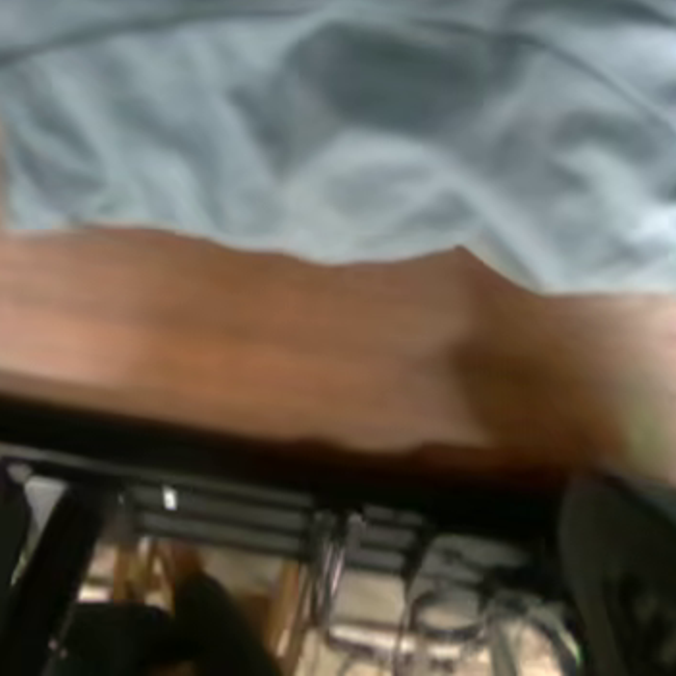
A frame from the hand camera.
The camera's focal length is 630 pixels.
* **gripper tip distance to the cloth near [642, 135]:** 4.9in
